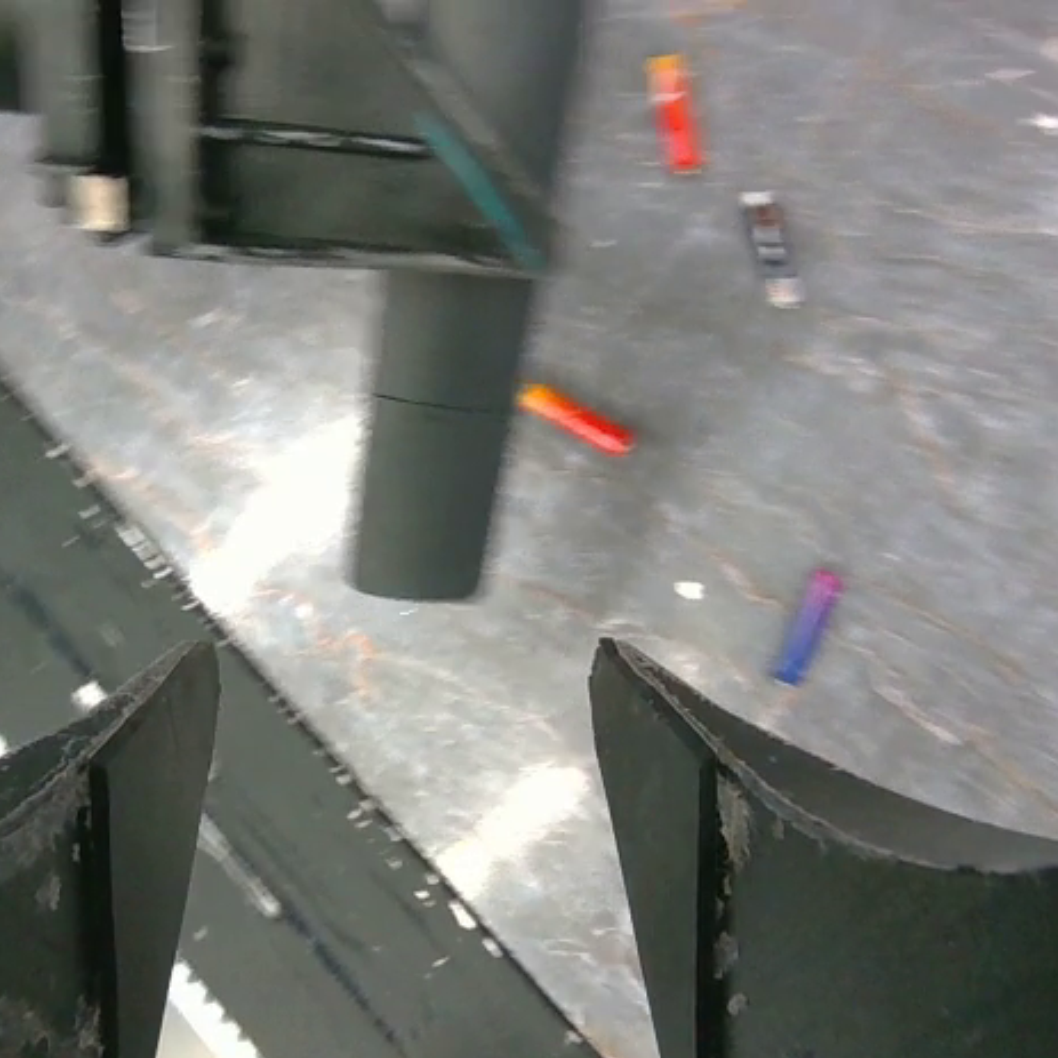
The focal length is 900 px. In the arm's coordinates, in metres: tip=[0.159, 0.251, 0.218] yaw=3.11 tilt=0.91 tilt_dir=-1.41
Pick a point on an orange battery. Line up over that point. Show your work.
Orange battery: pixel (670, 85)
Going straight down, the gripper lands at: (527, 595)
Gap right in the image ≈ 0.055 m
Gap up in the image ≈ 0.187 m
Image right, in the arm's axes = (cos(yaw), sin(yaw)) = (cos(3.11), sin(3.11)) = (-1.000, 0.032)
Image up, in the arm's axes = (-sin(yaw), cos(yaw)) = (-0.032, -1.000)
Move = gap right × image right + gap up × image up = 0.055 × (-1.000, 0.032) + 0.187 × (-0.032, -1.000) = (-0.061, -0.185) m
Goal = tip + move = (0.159, 0.251) + (-0.061, -0.185) = (0.098, 0.066) m
Length of the move = √((-0.061)² + (-0.185)²) = 0.195 m
Lined up before moving (within 0.02 m)? 0.195 ≥ 0.02, so no
